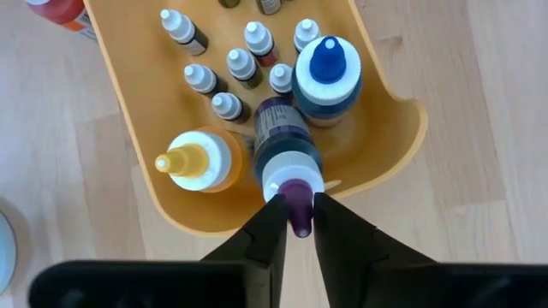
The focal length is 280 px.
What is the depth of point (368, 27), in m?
0.205
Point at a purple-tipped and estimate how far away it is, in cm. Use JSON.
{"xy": [295, 189], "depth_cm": 11.0}
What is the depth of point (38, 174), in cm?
24.7
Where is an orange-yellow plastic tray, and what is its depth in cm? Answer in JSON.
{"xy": [368, 146], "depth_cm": 18.7}
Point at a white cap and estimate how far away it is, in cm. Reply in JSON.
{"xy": [292, 166], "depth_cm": 11.7}
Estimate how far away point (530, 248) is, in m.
0.190
